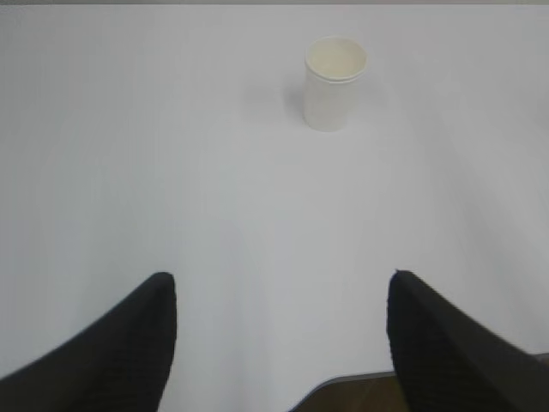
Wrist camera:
The range from the camera to the point at (263,178) is 0.458 m.
Between the point at (57,128) and the point at (313,272), the greater distance from the camera belongs to the point at (57,128).
Of the point at (274,82) and the paper cup seen at (334,82), the one sitting further away is the point at (274,82).
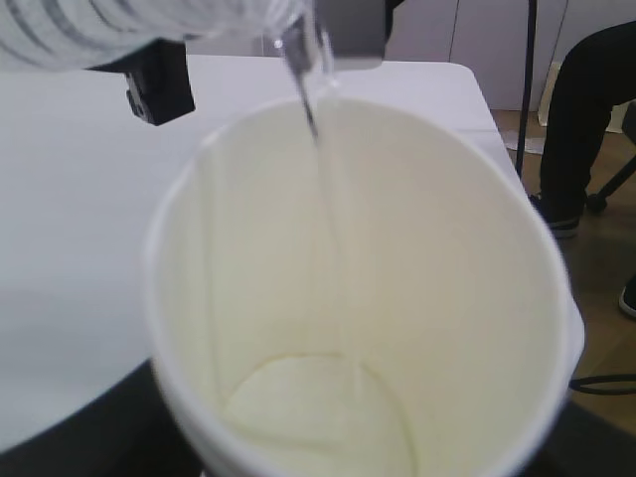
The range from the camera to the point at (9,163) is 0.373 m.
Between the point at (57,189) and the point at (426,101), the greater distance from the camera belongs to the point at (426,101).
Of the point at (556,182) and the point at (634,382), the one sitting further away is the point at (556,182).
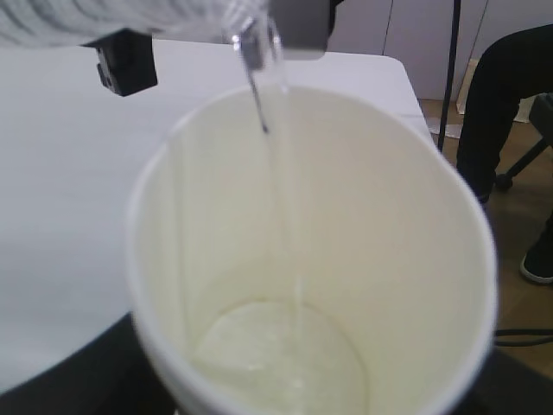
The range from the camera to the point at (494,82) is 1.148 m.
Between the point at (535,184) and the point at (490,60), the greater distance from the camera belongs to the point at (535,184).
Of the point at (79,135) and the point at (482,77), the one sitting further away is the point at (482,77).
